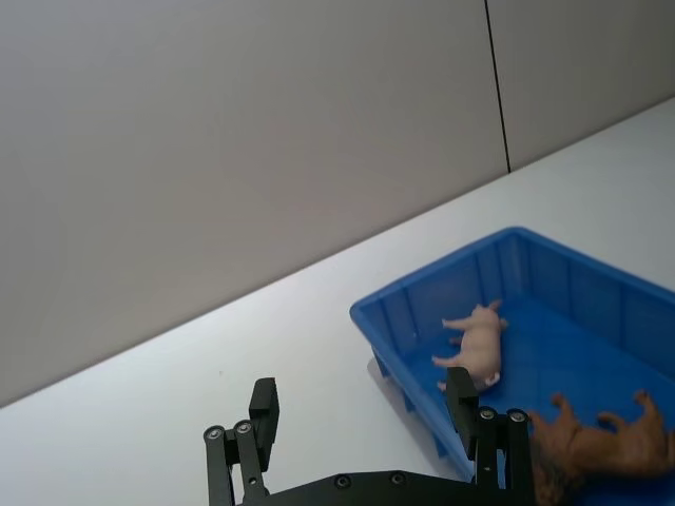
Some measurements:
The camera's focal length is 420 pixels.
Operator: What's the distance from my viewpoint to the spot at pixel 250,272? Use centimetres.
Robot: ~55.3 centimetres
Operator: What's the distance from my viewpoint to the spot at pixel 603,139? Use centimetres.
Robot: ~64.1 centimetres
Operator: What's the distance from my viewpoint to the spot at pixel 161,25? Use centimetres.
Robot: ~43.5 centimetres
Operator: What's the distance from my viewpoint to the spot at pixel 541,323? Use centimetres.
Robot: ~35.7 centimetres
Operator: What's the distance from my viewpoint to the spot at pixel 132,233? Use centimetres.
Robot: ~48.3 centimetres
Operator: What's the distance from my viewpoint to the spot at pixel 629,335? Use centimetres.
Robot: ~29.3 centimetres
